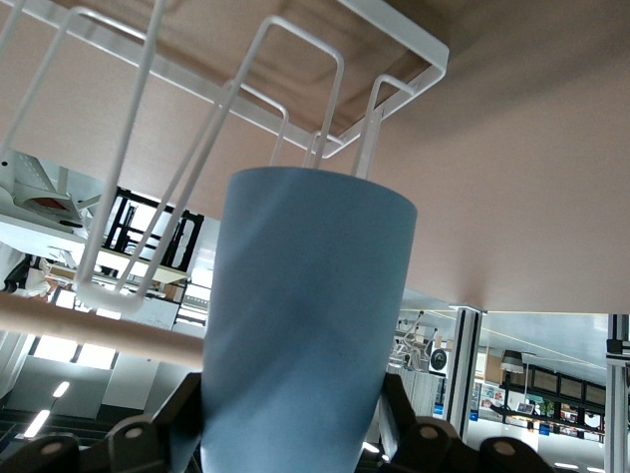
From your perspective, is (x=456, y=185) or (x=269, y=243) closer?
(x=269, y=243)

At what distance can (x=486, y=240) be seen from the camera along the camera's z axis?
1.385 feet

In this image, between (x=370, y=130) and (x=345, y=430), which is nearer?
(x=345, y=430)

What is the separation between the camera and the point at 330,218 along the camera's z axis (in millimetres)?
116

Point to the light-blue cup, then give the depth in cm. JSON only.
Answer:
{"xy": [304, 326], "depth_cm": 11.6}

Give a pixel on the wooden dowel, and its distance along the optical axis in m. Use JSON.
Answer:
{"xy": [95, 332], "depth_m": 0.154}

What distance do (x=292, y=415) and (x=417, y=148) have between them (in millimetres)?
218

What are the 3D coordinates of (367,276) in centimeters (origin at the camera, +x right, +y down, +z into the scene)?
(1.6, 1.3, 12.1)

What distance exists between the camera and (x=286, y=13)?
0.190 m

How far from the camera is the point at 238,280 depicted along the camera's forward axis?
0.401 feet

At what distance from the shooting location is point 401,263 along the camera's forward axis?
0.431 ft

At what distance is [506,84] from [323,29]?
99 millimetres

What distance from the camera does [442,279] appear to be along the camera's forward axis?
631 mm

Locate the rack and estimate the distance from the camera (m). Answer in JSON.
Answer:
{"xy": [390, 25], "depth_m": 0.173}

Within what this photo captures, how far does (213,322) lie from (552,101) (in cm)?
20.4

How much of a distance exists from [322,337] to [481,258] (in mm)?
421

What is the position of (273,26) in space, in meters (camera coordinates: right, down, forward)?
(-0.021, -0.108, 0.200)

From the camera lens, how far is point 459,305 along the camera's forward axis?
31.36 inches

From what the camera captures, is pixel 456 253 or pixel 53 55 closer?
pixel 53 55

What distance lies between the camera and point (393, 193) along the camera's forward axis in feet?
0.408
